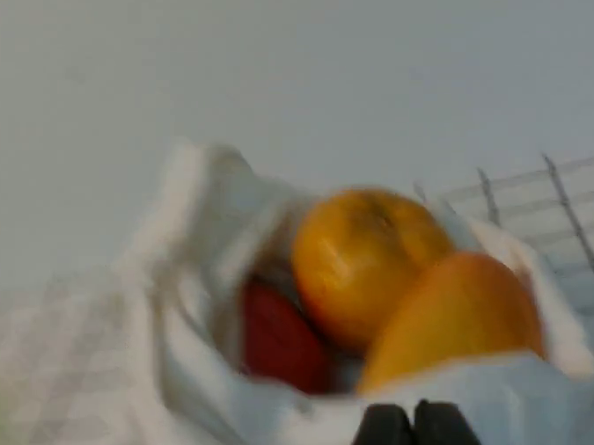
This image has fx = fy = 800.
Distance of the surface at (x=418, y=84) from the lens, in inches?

21.1 inches

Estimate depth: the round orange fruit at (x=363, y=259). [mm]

363 millimeters

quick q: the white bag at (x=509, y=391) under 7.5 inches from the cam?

no

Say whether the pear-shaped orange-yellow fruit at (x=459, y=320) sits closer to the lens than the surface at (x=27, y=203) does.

yes

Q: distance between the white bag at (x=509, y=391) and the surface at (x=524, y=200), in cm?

25.8 centimeters

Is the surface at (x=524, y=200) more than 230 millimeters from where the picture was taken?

yes

